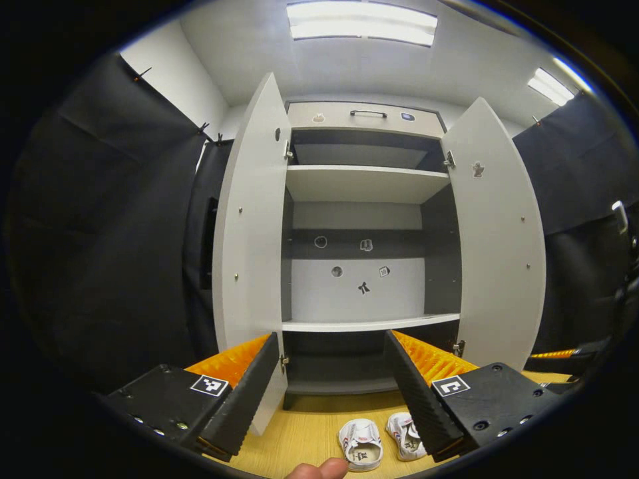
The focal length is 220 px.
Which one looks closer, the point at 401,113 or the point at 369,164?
the point at 401,113

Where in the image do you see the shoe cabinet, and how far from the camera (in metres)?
(367, 219), 0.704 metres

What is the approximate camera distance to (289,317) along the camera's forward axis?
2.052 feet

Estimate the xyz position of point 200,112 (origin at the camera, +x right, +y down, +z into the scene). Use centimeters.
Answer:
(-105.2, -121.5, 129.2)

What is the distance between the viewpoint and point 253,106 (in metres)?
0.274

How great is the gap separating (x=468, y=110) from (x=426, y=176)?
0.254 metres

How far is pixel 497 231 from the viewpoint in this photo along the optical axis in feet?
1.000

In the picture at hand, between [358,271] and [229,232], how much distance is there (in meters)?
0.518

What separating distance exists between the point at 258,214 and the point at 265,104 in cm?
24.4

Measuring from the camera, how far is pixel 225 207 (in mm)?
232

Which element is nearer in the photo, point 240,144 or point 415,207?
point 240,144

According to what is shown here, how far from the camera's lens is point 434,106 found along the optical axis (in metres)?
1.533

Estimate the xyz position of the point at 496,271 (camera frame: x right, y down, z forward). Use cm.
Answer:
(33.9, 7.1, 30.0)

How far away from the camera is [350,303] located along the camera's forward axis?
0.670 metres

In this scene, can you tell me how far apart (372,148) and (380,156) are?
0.060 metres

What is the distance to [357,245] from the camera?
2.278 ft

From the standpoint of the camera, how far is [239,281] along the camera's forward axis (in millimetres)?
263

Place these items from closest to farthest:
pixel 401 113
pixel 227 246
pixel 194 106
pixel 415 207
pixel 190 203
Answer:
pixel 227 246 < pixel 401 113 < pixel 415 207 < pixel 190 203 < pixel 194 106
